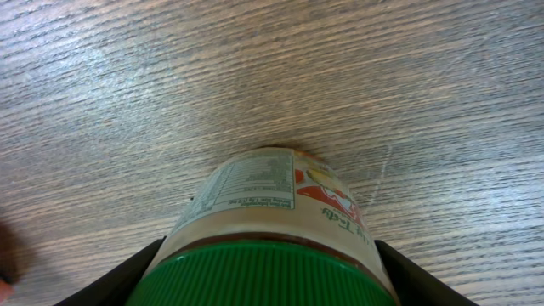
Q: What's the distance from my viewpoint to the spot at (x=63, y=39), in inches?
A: 4.1 in, roughly.
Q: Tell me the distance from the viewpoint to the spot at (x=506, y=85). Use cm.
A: Approximately 9.8 cm.
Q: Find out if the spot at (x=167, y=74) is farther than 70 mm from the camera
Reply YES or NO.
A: YES
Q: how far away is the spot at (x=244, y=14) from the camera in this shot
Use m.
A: Its depth is about 0.097 m.
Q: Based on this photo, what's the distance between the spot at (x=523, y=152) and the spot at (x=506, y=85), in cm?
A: Estimated: 2.8 cm.
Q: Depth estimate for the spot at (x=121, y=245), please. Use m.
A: About 0.135 m.
